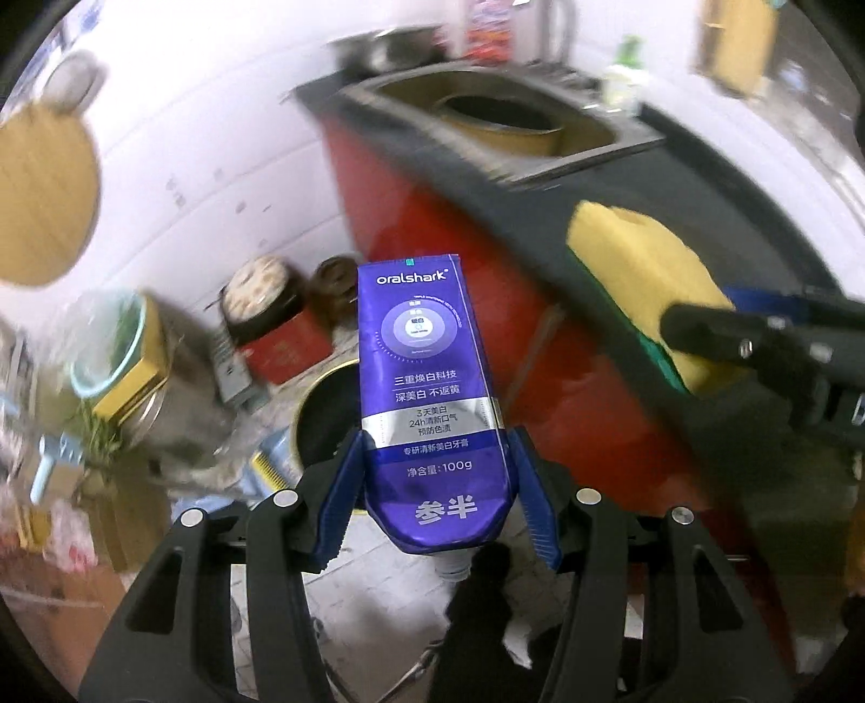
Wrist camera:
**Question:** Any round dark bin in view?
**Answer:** yes

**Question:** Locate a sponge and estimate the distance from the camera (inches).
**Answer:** <638, 287>, 4.5 inches

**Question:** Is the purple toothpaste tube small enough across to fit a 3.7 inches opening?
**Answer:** yes

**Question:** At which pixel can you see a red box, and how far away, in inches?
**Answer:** <281, 346>, 36.0 inches

